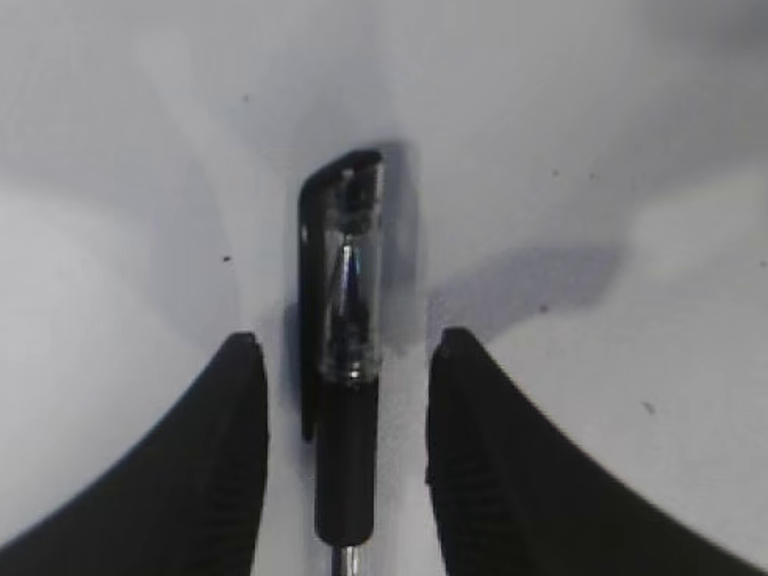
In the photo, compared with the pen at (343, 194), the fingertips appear lower.
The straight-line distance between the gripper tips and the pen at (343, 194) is 2.5 cm.
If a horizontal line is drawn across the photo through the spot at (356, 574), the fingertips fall above it.
